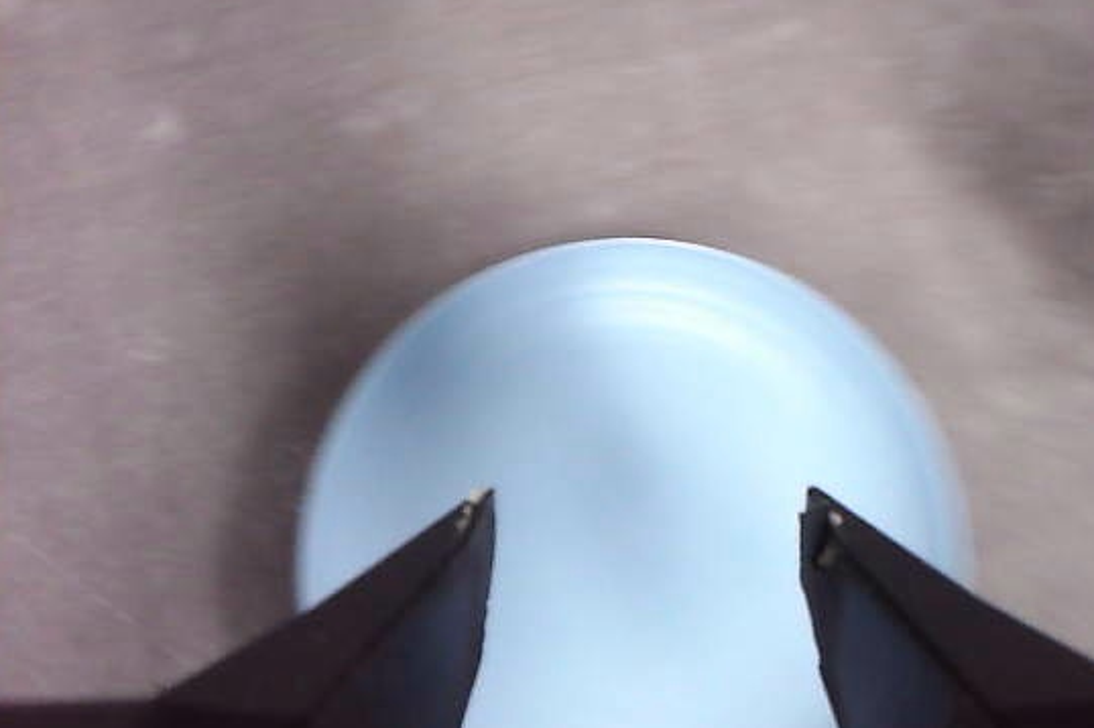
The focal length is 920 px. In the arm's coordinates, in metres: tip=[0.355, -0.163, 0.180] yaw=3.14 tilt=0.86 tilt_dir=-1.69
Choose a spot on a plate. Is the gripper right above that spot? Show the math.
Plate: pixel (633, 519)
Where the gripper would land: (575, 683)
Error right in the image ≈ 0.017 m
Error up in the image ≈ 0.049 m
Image right, in the arm's axes = (cos(yaw), sin(yaw)) = (cos(3.14), sin(3.14)) = (-1.000, 0.002)
Image up, in the arm's axes = (-sin(yaw), cos(yaw)) = (-0.002, -1.000)
Move = error right × image right + error up × image up = 0.017 × (-1.000, 0.002) + 0.049 × (-0.002, -1.000) = (-0.017, -0.049) m
Goal = tip + move = (0.355, -0.163) + (-0.017, -0.049) = (0.338, -0.212) m
Distance to move = √((-0.017)² + (-0.049)²) = 0.052 m
Lined up (within 0.02 m)? 0.052 ≥ 0.02, so no
